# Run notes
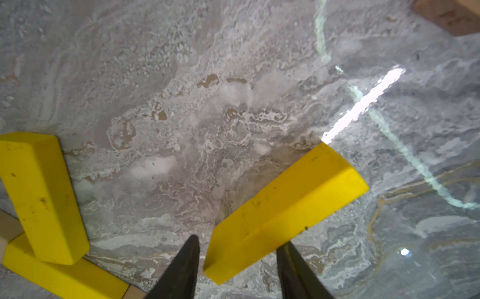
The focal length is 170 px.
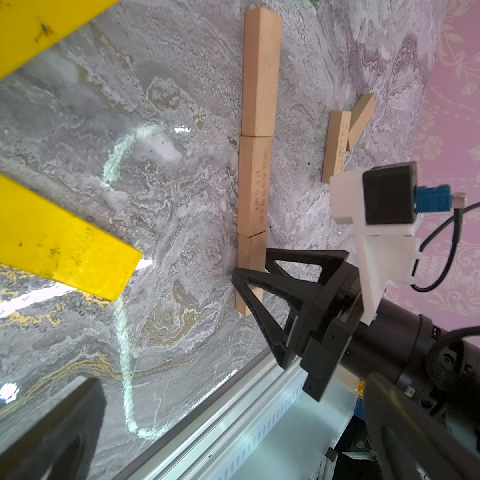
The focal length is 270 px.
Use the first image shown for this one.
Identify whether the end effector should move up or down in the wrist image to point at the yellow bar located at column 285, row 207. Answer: up
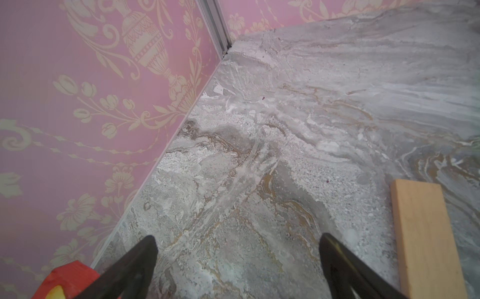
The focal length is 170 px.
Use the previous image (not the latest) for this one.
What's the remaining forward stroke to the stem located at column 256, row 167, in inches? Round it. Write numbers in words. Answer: six inches
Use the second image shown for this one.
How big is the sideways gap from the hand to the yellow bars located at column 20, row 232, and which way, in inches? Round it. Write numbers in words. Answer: left three inches
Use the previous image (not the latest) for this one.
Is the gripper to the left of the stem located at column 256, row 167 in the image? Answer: yes
